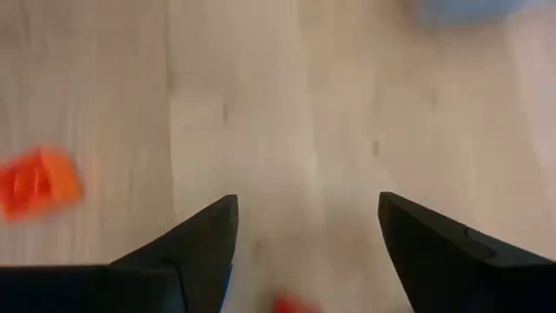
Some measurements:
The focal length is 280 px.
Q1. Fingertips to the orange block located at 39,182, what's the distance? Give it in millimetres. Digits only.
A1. 155

